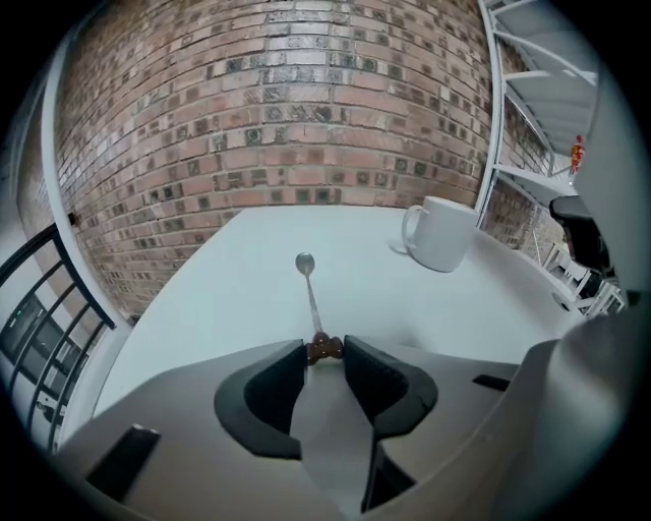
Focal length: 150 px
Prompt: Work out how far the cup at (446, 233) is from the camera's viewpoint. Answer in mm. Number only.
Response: 164

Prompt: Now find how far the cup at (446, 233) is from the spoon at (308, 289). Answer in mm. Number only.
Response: 183

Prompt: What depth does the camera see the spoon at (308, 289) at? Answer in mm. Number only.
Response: 168

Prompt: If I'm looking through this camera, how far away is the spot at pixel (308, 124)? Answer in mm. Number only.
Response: 348

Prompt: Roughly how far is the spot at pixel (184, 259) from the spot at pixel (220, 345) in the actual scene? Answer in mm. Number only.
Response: 661

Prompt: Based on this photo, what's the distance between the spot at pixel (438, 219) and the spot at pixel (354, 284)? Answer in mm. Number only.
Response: 135

